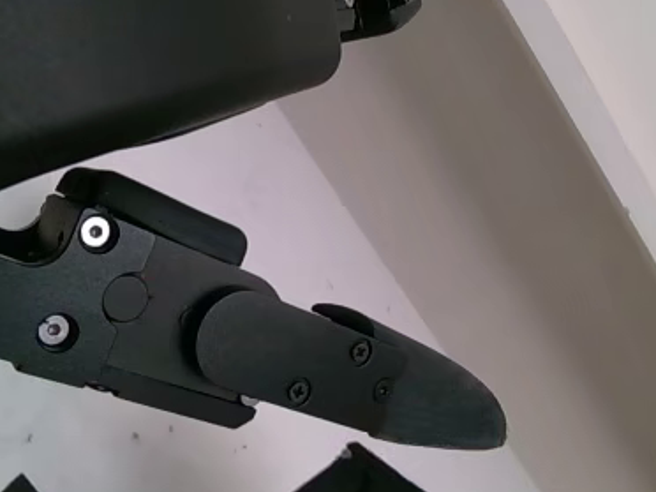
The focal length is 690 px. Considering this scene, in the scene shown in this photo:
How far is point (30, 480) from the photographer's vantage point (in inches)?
8.90

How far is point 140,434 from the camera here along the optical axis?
0.285 m

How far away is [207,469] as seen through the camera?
31.2cm

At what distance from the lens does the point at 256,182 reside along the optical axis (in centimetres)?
53.0

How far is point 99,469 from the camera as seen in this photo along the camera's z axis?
0.838 feet

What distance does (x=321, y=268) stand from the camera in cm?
56.1

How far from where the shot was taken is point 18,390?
24.0 centimetres
